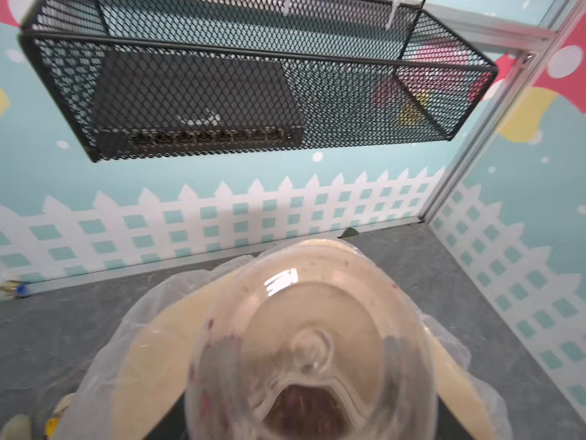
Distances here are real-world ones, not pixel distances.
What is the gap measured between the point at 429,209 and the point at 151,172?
0.71 meters

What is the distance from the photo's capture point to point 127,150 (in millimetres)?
190

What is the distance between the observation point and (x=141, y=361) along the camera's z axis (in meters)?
0.15

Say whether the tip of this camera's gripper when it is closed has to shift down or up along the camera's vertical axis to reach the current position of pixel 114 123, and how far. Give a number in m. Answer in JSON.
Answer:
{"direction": "up", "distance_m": 0.110}

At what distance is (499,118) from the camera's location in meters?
0.50

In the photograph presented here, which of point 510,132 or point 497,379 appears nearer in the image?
point 497,379

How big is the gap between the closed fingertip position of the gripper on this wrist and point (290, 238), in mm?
538

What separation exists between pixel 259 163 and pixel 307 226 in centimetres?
22.7

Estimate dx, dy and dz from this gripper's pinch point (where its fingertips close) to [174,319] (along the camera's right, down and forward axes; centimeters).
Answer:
(-8.7, 1.6, 7.9)

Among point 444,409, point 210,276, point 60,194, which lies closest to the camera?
point 444,409

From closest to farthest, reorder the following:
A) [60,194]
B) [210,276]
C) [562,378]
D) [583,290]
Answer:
[210,276] < [60,194] < [583,290] < [562,378]

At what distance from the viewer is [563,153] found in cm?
41.7

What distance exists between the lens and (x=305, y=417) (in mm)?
62

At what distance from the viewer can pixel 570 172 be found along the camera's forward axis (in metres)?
0.41

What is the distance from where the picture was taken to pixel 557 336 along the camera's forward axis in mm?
463

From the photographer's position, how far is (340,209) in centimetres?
61.8

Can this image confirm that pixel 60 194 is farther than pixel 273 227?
No

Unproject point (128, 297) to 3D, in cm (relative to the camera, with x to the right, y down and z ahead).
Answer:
(-28.6, 12.7, 45.4)

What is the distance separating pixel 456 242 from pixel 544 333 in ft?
0.81

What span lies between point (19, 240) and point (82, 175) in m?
0.15

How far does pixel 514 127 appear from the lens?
0.49m

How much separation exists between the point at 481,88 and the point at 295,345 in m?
0.30

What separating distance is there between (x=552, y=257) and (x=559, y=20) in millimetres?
401

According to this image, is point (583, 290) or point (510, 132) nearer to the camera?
point (583, 290)

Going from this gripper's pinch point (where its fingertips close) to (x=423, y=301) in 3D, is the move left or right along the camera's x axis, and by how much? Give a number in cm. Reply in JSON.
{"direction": "right", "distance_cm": 27.8}

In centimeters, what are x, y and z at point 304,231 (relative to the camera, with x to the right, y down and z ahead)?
(3.3, 2.7, 63.3)

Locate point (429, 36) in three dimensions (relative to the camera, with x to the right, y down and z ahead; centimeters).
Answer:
(17.5, -22.0, 29.7)
